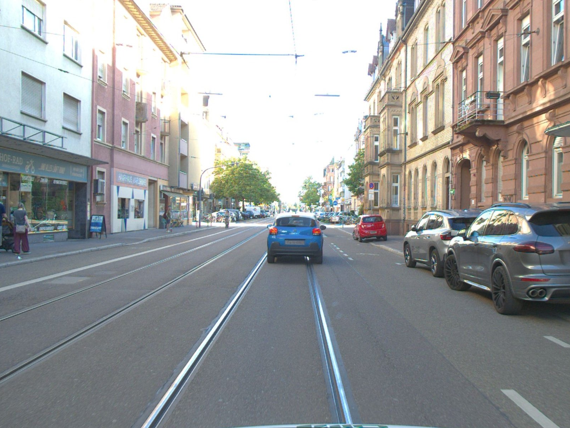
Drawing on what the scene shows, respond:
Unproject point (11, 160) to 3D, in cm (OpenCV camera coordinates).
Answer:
(-1031, -192, 2225)

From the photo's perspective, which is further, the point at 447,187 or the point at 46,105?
the point at 447,187

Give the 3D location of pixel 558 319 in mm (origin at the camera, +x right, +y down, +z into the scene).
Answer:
(4149, 1529, 8560)

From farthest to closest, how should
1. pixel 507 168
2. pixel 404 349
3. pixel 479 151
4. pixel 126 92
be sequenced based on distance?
pixel 126 92
pixel 479 151
pixel 507 168
pixel 404 349

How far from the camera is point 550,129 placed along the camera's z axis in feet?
44.3

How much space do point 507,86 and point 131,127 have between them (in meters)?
25.6

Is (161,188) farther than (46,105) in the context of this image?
Yes

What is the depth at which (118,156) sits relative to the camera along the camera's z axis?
35.2 meters

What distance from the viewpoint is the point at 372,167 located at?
4789 centimetres

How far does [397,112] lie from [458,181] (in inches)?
544

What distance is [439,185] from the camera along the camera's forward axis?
2861 centimetres

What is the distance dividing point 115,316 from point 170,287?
3.04 metres

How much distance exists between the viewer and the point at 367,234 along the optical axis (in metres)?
32.3

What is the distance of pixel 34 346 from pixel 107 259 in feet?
41.3

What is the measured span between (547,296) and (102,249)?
751 inches

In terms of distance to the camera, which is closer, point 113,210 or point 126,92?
point 113,210

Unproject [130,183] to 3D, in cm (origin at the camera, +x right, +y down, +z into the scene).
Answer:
(-992, -187, 3758)

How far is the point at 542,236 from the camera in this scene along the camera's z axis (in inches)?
329

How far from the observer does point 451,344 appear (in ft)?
22.1

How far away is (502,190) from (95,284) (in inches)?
543

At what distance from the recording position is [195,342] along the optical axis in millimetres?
6880

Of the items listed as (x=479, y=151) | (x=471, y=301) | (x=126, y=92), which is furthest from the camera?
(x=126, y=92)

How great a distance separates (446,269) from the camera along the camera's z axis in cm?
1210
